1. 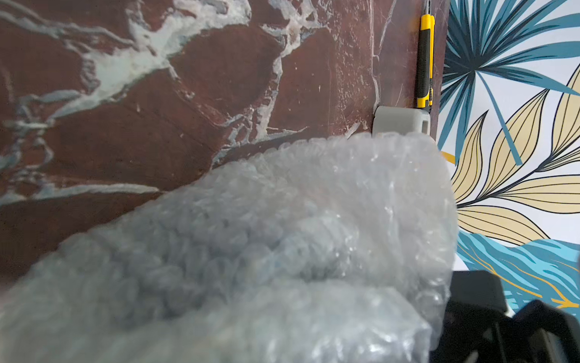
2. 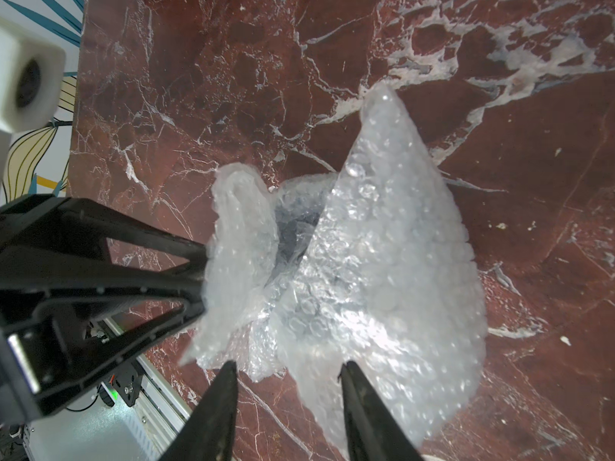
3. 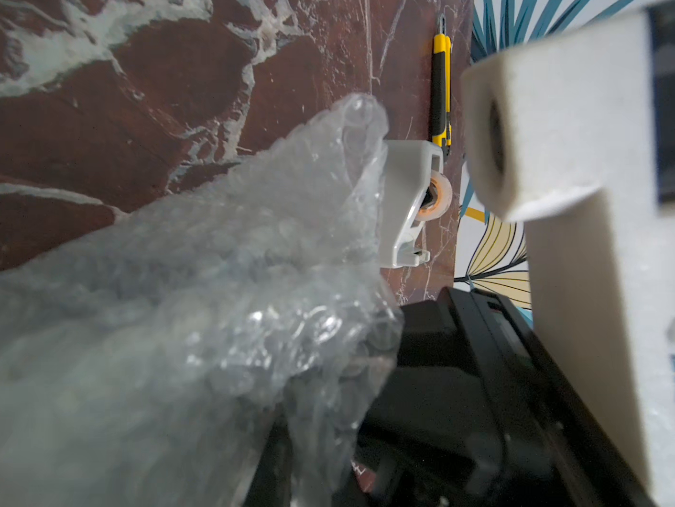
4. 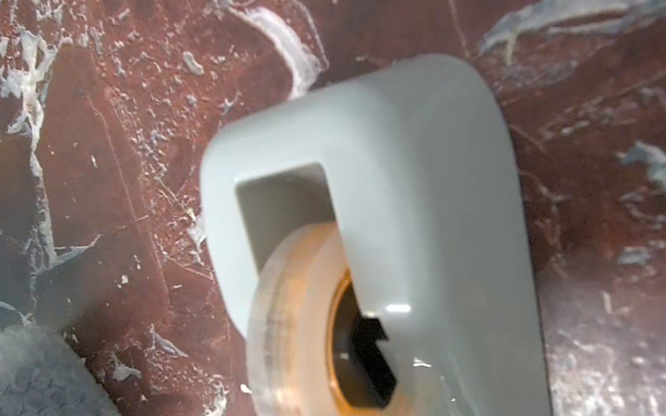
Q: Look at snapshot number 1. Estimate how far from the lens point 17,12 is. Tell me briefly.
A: The camera sees point 17,12 at a depth of 8.3 centimetres.
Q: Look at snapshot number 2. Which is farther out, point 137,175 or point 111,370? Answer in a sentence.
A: Out of point 137,175 and point 111,370, the one further from the camera is point 137,175.
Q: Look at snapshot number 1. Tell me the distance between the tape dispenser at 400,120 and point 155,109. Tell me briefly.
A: The tape dispenser at 400,120 and point 155,109 are 24.6 centimetres apart.
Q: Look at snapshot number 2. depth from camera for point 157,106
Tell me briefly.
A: The distance between the lens and point 157,106 is 34.7 centimetres.
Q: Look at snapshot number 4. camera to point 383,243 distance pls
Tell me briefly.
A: The camera depth at point 383,243 is 8.2 centimetres.
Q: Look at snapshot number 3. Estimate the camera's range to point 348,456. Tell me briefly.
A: From the lens, point 348,456 is about 7.7 centimetres away.
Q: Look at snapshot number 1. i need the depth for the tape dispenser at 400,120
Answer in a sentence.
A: The z-distance from the camera to the tape dispenser at 400,120 is 27.9 centimetres.
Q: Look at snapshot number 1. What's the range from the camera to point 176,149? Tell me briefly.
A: The camera is separated from point 176,149 by 13.2 centimetres.
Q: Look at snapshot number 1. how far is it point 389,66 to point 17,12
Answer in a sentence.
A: Taking depth into account, point 389,66 and point 17,12 are 32.0 centimetres apart.
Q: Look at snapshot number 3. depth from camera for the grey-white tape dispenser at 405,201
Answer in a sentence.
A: The distance from the camera to the grey-white tape dispenser at 405,201 is 31.0 centimetres.
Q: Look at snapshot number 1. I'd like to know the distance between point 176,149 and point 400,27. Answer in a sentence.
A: The direct distance between point 176,149 and point 400,27 works out to 32.1 centimetres.
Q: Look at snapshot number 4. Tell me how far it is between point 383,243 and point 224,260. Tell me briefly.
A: distance from point 383,243 to point 224,260 is roughly 3.9 centimetres
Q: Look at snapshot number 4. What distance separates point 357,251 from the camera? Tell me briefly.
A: The range from the camera to point 357,251 is 8.4 centimetres.
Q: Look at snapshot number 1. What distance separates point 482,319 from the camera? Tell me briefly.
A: The range from the camera to point 482,319 is 11.3 centimetres.
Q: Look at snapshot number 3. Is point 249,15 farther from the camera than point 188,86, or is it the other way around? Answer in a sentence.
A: As for point 249,15 and point 188,86, the farther away is point 249,15.
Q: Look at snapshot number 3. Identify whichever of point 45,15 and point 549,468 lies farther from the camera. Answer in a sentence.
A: Of point 45,15 and point 549,468, the one sitting further away is point 45,15.
